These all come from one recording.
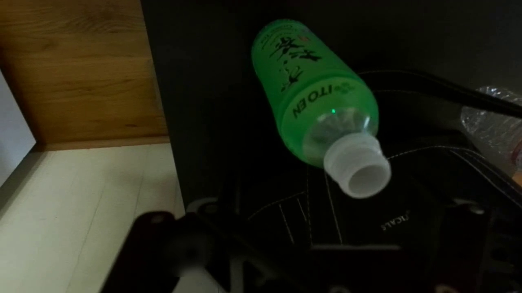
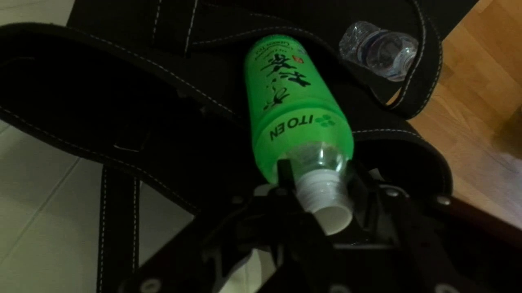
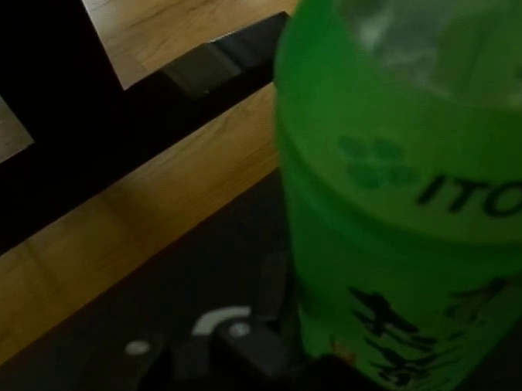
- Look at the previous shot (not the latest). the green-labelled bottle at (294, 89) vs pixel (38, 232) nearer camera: The green-labelled bottle at (294, 89).
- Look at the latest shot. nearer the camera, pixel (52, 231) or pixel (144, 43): Pixel (52, 231).
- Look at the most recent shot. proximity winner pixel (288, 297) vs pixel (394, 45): Pixel (394, 45).
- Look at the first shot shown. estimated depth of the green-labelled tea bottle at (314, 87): 17 cm.
